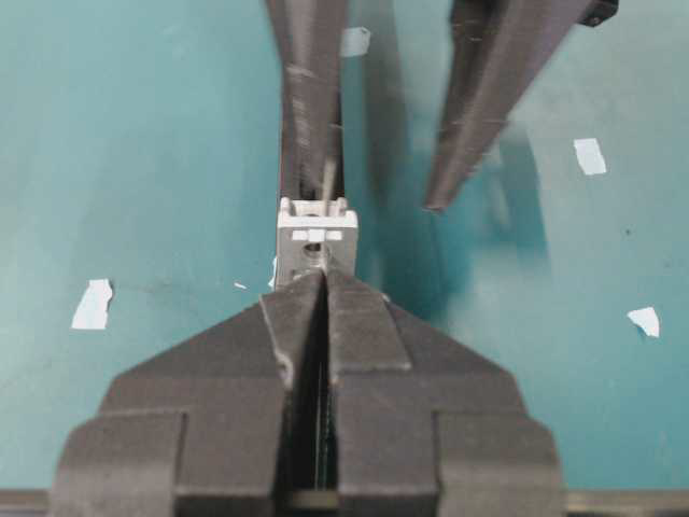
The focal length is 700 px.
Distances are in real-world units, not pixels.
Q: distance between pixel (27, 113) and pixel (405, 475)?
It comes to 24.5 cm.
Q: distance between pixel (177, 327) and pixel (191, 309)?
It comes to 0.8 cm.
Q: distance between pixel (127, 33) and pixel (570, 472)?
It comes to 23.9 cm.
Where along the depth axis is pixel (570, 472), counting from the camera?
Depth: 19.9 cm.
Distance of pixel (177, 327) from camera < 9 cm? Return a boolean.
False
